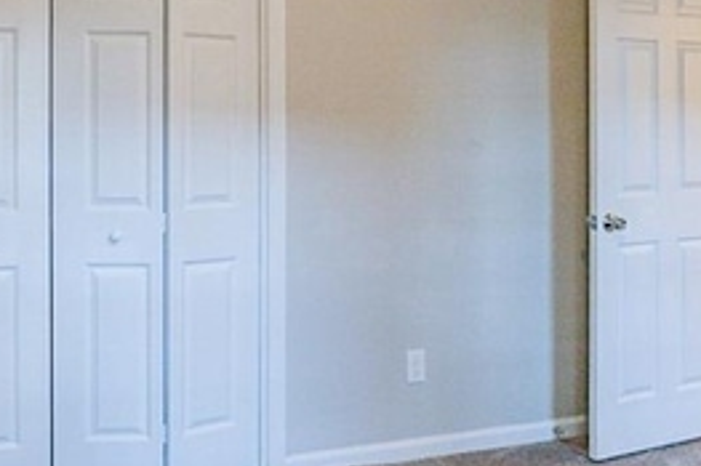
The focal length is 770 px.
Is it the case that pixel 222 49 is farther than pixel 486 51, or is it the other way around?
pixel 486 51

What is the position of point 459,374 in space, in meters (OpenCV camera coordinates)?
(0.40, 0.52, 3.17)

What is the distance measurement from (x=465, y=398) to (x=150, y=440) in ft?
4.05

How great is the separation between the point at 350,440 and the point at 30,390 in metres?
1.17

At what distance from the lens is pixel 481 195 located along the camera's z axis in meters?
3.11

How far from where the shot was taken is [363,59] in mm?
2813

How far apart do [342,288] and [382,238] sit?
0.79 ft

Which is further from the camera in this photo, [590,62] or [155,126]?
[590,62]

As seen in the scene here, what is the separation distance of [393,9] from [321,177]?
27.2 inches

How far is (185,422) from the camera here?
2.70 meters

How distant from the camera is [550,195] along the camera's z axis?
128 inches

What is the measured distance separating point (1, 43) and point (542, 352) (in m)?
2.39

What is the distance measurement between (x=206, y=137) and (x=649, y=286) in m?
1.81

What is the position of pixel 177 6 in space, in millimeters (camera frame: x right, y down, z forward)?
(-588, -767, 2461)

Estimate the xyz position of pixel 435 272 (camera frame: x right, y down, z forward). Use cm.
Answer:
(31, 14, 307)

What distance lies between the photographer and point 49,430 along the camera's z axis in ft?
8.35

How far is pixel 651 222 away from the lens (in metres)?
3.19

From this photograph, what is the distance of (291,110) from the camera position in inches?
107

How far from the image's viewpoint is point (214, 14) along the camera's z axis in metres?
2.53

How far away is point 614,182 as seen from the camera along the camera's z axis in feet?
10.1

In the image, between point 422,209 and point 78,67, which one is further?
point 422,209
